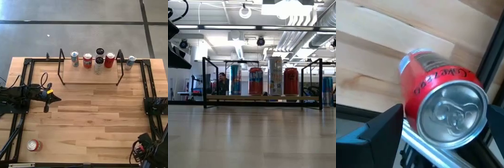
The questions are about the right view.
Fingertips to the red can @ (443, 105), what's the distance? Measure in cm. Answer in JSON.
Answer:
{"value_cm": 1.0}
